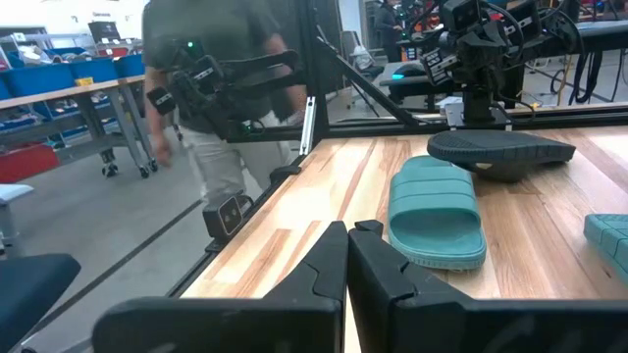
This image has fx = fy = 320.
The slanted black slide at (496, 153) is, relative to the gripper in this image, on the right.
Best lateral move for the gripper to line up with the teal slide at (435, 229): right.
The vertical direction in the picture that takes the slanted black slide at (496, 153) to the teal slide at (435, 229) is down.
